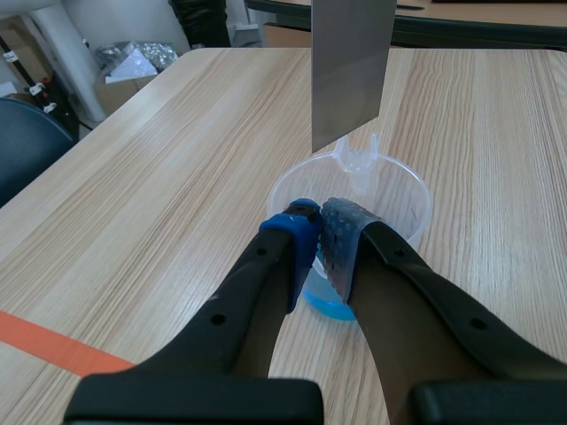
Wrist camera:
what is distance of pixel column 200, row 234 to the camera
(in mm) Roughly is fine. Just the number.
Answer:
317
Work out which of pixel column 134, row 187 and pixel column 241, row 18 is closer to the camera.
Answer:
pixel column 134, row 187
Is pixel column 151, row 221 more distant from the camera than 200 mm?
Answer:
yep
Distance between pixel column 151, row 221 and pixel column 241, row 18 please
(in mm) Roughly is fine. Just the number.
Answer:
2324
